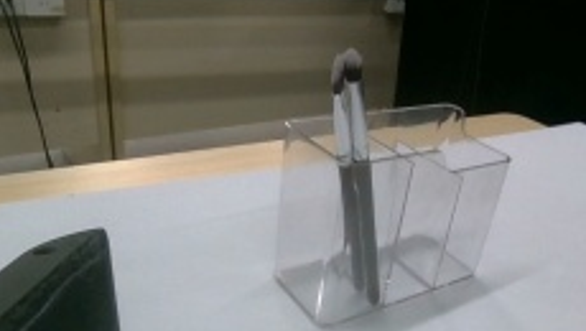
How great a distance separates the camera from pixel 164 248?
1.182 ft

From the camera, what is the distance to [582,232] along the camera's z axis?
429 mm

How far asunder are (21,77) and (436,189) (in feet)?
4.29

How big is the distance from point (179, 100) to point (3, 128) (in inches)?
18.13

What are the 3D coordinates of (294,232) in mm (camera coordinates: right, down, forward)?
(1, 38, 307)

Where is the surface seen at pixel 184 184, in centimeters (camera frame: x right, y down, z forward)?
(-8.6, 1.6, 44.4)

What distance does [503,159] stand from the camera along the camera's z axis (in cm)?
32.8

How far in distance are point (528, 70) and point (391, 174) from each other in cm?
130.1

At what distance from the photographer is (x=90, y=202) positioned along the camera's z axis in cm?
40.3

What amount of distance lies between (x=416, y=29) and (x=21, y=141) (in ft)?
3.44

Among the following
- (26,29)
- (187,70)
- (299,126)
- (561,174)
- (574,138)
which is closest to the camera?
(299,126)

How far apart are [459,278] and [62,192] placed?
0.32 meters

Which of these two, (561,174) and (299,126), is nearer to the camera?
(299,126)

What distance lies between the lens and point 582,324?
0.32 meters

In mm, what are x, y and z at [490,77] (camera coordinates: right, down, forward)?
(554, -245, 1550)

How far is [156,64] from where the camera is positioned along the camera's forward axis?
1553 millimetres

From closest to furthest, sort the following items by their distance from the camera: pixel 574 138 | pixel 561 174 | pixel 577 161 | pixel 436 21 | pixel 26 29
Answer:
pixel 561 174 → pixel 577 161 → pixel 574 138 → pixel 26 29 → pixel 436 21

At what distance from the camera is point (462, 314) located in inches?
12.64

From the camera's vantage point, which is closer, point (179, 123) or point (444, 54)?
point (444, 54)

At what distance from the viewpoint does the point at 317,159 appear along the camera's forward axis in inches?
10.84

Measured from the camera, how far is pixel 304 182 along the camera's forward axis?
0.29 meters

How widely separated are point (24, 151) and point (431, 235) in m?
1.35

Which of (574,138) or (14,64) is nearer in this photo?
(574,138)
